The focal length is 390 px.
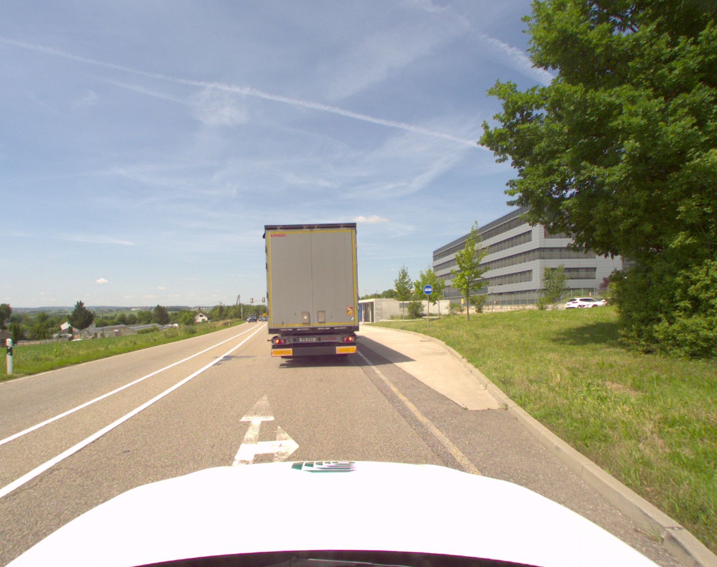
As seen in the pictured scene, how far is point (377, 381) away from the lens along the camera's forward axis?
846 cm

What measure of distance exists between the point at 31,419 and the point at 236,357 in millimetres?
7980

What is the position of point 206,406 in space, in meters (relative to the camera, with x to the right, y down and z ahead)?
(-2.59, 2.04, 6.17)

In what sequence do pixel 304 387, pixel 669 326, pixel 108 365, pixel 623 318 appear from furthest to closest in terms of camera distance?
pixel 108 365 → pixel 623 318 → pixel 669 326 → pixel 304 387

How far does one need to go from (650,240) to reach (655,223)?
39 cm

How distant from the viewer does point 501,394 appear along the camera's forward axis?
660 cm

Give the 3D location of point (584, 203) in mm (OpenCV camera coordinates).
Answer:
(5441, -1878, 10349)

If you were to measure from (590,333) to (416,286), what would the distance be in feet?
73.1

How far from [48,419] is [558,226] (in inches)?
563

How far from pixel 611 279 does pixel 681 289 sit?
8.20 ft

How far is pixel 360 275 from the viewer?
10706 millimetres

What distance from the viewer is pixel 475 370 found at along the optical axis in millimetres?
9115

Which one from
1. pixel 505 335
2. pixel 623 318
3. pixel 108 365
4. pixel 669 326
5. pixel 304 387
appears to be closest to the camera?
pixel 304 387

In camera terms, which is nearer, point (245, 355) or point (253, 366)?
point (253, 366)

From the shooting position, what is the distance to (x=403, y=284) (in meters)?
43.4

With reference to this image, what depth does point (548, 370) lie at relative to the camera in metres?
7.32

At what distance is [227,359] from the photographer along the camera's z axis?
1280 centimetres

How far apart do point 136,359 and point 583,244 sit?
51.1ft

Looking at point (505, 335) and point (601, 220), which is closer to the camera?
point (601, 220)

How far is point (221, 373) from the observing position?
32.1ft

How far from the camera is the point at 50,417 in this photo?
18.2ft

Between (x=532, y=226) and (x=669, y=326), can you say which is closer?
(x=669, y=326)

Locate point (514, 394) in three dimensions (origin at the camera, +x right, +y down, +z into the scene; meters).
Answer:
(2.38, 1.73, 6.24)
